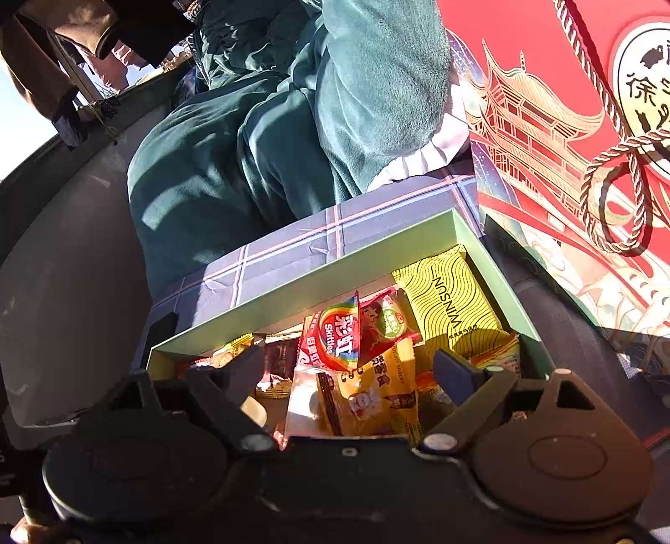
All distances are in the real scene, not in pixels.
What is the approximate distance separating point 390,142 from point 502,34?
21.9 cm

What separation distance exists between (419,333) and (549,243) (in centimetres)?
12.6

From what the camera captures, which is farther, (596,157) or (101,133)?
(101,133)

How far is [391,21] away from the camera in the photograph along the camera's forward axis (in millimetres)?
229

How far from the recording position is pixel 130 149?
1.131 metres

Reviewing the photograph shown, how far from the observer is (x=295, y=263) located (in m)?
0.391

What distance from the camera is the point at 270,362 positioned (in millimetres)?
294

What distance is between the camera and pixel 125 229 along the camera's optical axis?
3.483 ft

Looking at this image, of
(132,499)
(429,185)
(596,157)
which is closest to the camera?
(132,499)

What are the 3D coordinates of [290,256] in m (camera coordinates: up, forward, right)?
(0.024, 0.404, -0.075)

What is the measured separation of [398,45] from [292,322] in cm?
30.5

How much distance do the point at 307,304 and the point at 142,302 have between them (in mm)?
1106

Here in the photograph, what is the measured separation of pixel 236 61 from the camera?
2.856 feet

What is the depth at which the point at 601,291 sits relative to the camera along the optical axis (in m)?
0.162

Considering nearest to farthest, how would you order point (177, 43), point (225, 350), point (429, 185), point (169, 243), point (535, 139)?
point (535, 139)
point (225, 350)
point (429, 185)
point (169, 243)
point (177, 43)

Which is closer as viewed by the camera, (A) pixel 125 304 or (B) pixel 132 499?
(B) pixel 132 499

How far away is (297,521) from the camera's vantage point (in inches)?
1.43

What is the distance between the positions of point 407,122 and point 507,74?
0.167 metres

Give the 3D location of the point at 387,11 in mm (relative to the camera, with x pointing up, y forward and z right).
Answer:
(259, 224, 39)

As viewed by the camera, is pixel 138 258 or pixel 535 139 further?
pixel 138 258

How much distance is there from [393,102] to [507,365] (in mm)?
267

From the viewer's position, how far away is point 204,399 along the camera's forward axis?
0.071m

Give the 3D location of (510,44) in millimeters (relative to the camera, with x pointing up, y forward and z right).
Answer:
(129, 121, 91)
